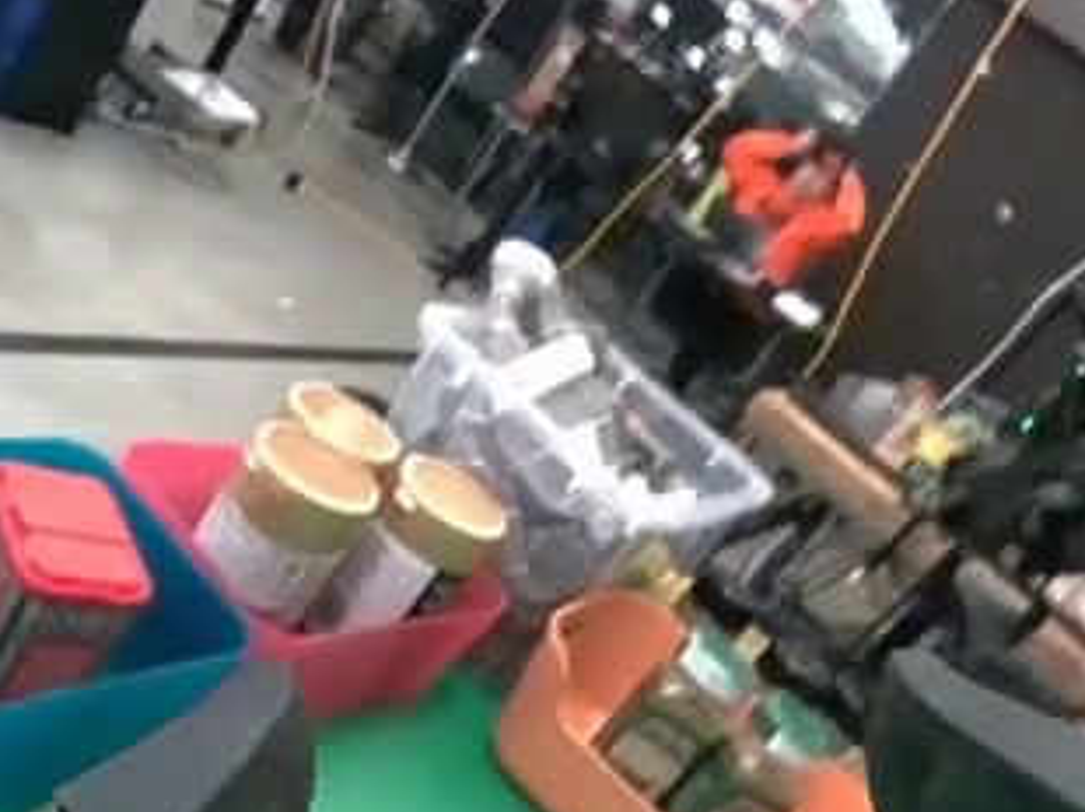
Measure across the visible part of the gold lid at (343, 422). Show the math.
Real size ~ 6.0 cm
Edge pixels: (289, 388), (399, 457)
Apparent size = sqrt((399 - 289)**2 + (457 - 388)**2) = 130 px
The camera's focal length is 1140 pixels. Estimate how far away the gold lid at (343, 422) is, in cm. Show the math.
Distance = focal length * real size / apparent size = 1140 * 6.0 / 130 = 52.6 cm
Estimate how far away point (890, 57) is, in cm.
451.7
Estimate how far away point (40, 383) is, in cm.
245.9
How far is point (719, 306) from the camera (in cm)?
466.4
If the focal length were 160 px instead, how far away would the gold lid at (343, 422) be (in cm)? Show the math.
Distance = focal length * real size / apparent size = 160 * 6.0 / 130 = 7.4 cm
